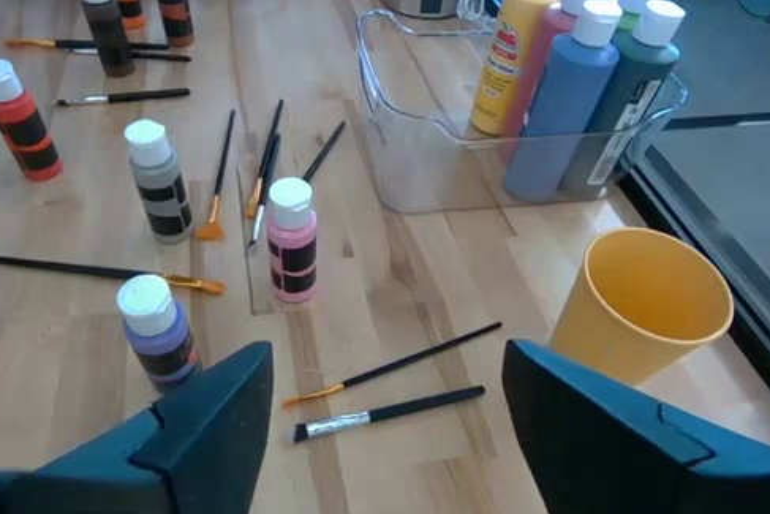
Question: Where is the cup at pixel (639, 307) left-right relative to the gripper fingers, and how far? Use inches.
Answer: right by 7.0

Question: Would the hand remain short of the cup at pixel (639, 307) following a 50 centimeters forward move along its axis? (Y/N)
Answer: N

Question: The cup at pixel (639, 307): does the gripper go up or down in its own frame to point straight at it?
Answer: down

